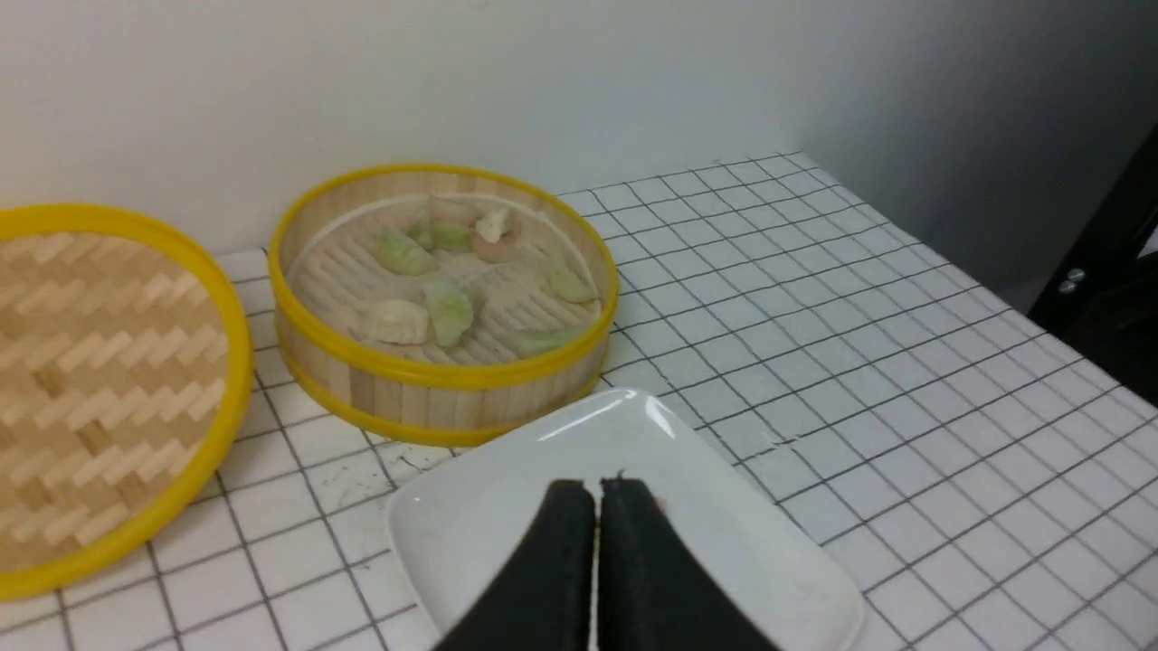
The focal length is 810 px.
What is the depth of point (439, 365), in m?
0.517
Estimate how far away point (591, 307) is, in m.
0.640
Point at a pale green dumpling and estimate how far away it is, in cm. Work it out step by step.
Position in the image: (403, 259)
Edge pixels: (378, 242), (428, 271)
Apparent span = √((428 − 378)² + (271 − 242)²) = 58 px
Physical span ≈ 4.5 cm
Depth = focal length × physical span / apparent span = 810 × 4.5 / 58 = 62.8 cm
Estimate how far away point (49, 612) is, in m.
0.433
